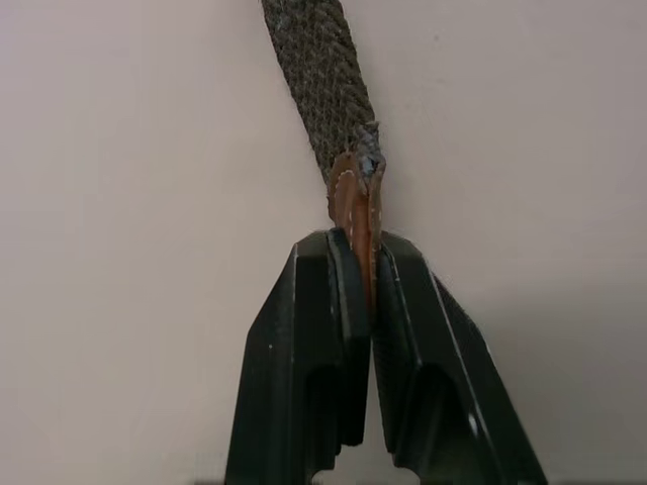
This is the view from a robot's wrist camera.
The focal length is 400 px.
(1) The point at 425,140 closer than 20 cm to the lens?
a: Yes
b: No
Solution: a
(2) Estimate the real-world distance between the point at 292,46 and the point at 346,219.
a: 6.0 cm
b: 19.1 cm
c: 8.8 cm
d: 13.0 cm
Solution: a
(3) Which is farther away in this picture, the point at 332,445 or the point at 292,46?
a: the point at 292,46
b: the point at 332,445
Solution: a
(4) Distance of the point at 418,273 from the lens?
a: 13.0 cm
b: 24.4 cm
c: 7.0 cm
Solution: c
